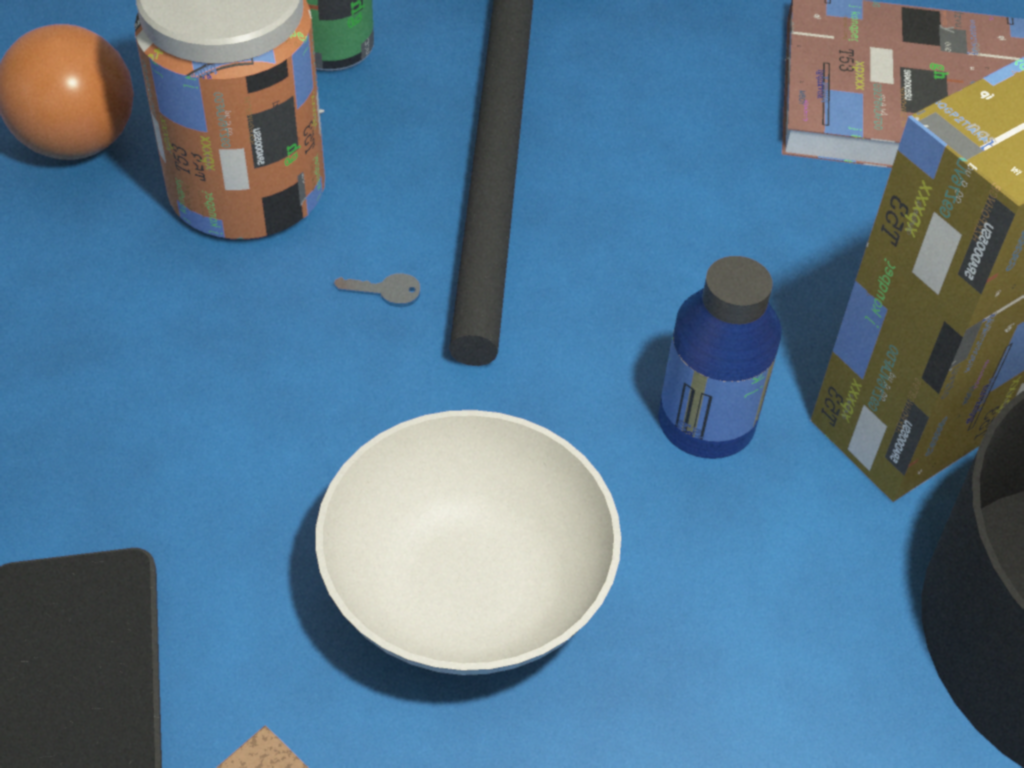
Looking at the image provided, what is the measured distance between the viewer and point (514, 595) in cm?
69.2

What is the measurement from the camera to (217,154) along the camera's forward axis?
0.770 metres

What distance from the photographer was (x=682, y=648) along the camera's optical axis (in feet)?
2.239

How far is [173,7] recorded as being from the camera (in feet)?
2.402

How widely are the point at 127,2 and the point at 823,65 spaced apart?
0.433 m

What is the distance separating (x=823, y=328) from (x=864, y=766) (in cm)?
24.7

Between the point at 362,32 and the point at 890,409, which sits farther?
the point at 362,32

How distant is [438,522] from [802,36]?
1.327ft

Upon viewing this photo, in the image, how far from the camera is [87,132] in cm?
82.1

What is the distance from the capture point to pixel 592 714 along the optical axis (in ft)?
2.169

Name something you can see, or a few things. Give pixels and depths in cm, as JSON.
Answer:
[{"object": "key", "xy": [386, 289], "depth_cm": 80.4}, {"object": "ball", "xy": [64, 91], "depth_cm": 80.6}]

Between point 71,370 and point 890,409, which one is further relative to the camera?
point 71,370

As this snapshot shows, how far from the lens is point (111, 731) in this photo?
2.098 feet

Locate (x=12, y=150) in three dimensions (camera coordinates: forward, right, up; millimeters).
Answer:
(863, -285, 133)

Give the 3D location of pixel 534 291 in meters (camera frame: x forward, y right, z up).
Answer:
(0.812, 0.012, 0.050)

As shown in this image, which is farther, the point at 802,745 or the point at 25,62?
the point at 25,62

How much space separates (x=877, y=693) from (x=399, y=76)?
465mm

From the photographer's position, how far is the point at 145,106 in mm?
890
